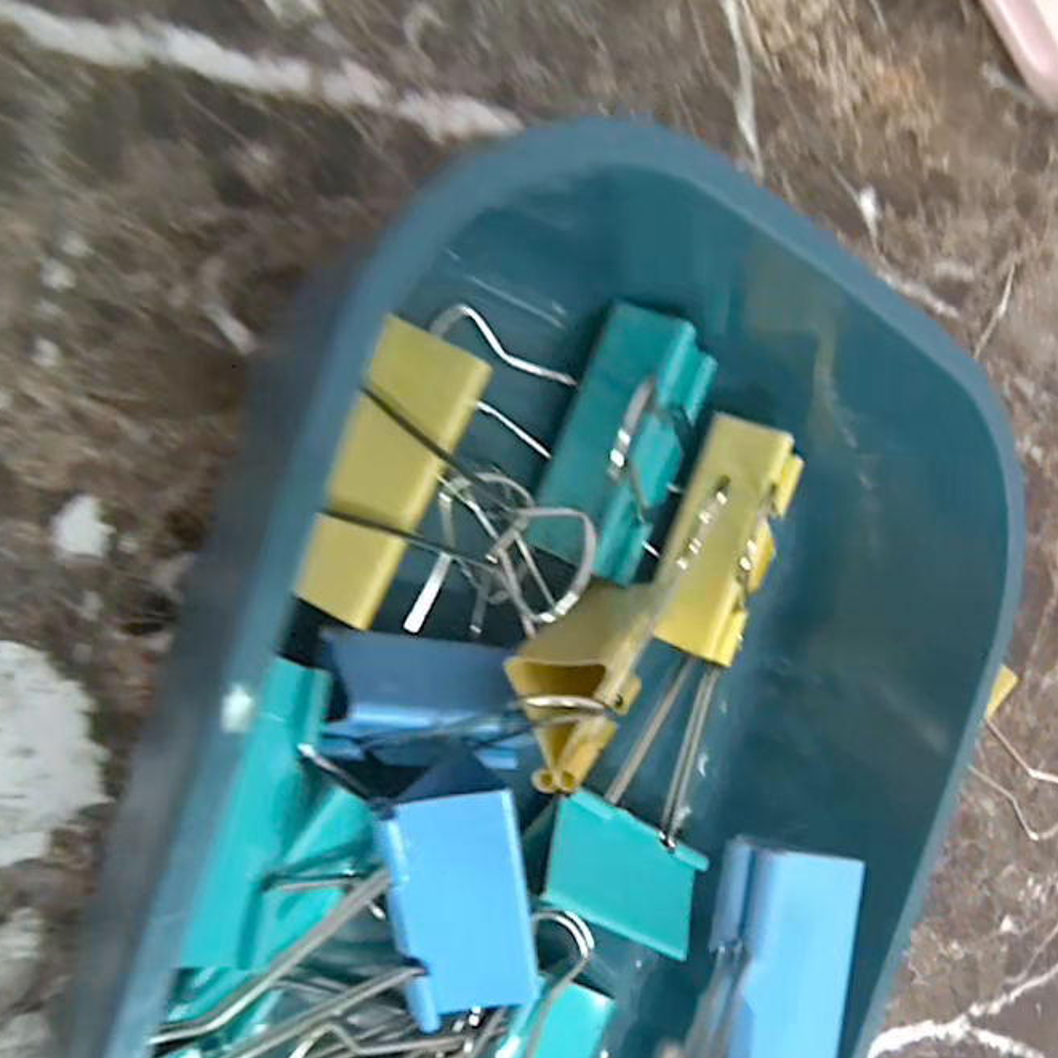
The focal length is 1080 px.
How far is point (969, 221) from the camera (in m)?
0.299
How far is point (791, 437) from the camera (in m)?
0.243
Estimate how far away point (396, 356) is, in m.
0.193
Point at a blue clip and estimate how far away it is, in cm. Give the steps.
Pixel: (450, 829)
Opposite edges: (436, 768), (476, 1008)
Size in the image = √((476 − 436)² + (1008 − 768)²) = 243 px
True size ≈ 5.1 cm
Distance from the camera = focal length × true size ÷ size in the image = 1080 × 5.1 ÷ 243 = 22.7 cm
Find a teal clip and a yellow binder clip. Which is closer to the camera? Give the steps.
Teal clip: pixel (633, 416), depth ≈ 22.0 cm
Yellow binder clip: pixel (749, 463), depth ≈ 24.4 cm
Comparison: 22.0 < 24.4
Answer: teal clip
